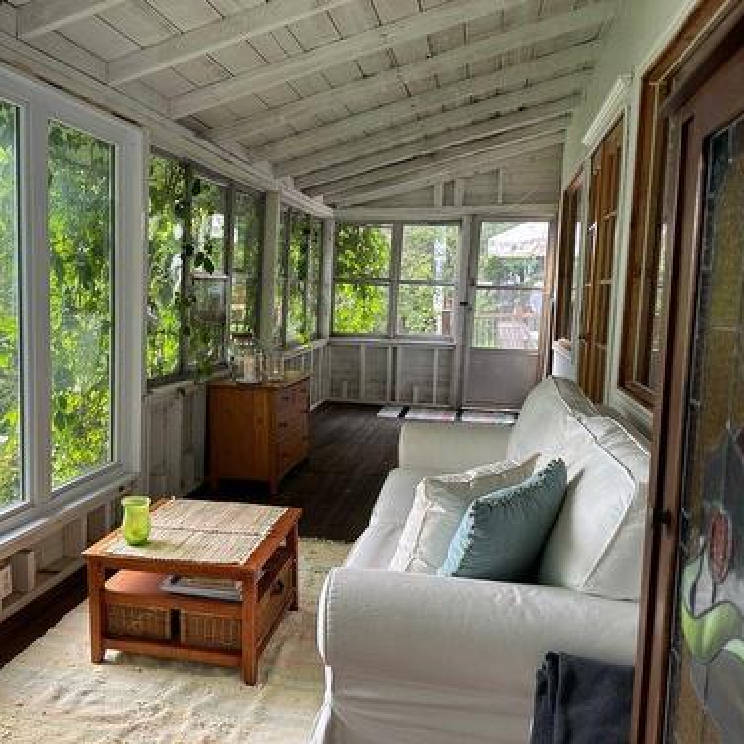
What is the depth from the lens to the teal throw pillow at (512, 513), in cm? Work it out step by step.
Edges: (552, 458), (503, 582)
True size across the line of sight ≈ 31.9 cm
Size in the image = sqrt((552 - 503)^2 + (582 - 458)^2) = 133 px
Focal length ≈ 670 px
Depth = focal length * true size / size in the image = 670 * 31.9 / 133 = 160.7 cm
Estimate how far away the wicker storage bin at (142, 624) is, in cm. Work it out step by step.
Edges: (106, 619), (170, 626)
True size across the line of sight ≈ 21.3 cm
Size in the image = sqrt((170 - 106)^2 + (626 - 619)^2) = 64 px
Depth = focal length * true size / size in the image = 670 * 21.3 / 64 = 223.0 cm
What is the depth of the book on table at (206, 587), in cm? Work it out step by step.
Edges: (162, 582), (242, 591)
True size across the line of sight ≈ 26.3 cm
Size in the image = sqrt((242 - 162)^2 + (591 - 582)^2) = 81 px
Depth = focal length * true size / size in the image = 670 * 26.3 / 81 = 217.5 cm
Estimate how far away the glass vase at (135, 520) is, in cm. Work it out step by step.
Edges: (136, 495), (135, 545)
True size across the line of sight ≈ 16.7 cm
Size in the image = sqrt((136 - 135)^2 + (545 - 495)^2) = 50 px
Depth = focal length * true size / size in the image = 670 * 16.7 / 50 = 223.8 cm
